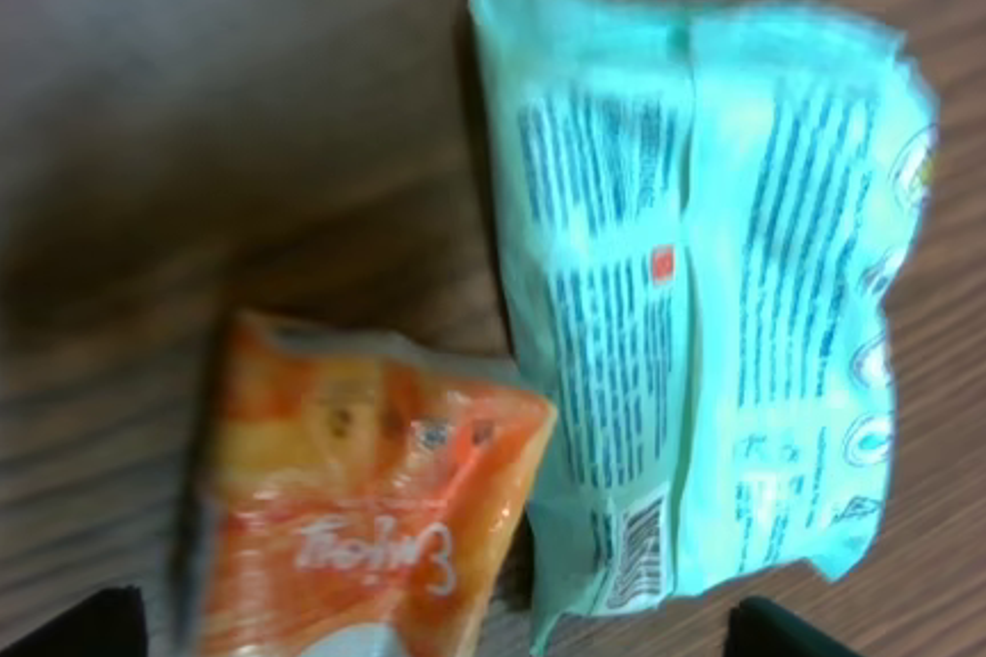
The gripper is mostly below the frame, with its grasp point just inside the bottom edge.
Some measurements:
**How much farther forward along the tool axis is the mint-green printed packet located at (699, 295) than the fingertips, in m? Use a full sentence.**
For the fingertips to be even with the mint-green printed packet located at (699, 295), the arm must advance 0.052 m.

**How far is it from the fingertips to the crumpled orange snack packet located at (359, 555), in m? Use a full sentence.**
The distance from the fingertips to the crumpled orange snack packet located at (359, 555) is 0.030 m.

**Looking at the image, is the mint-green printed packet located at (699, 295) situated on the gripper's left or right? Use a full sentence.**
To reach the mint-green printed packet located at (699, 295), the hand has to go right.

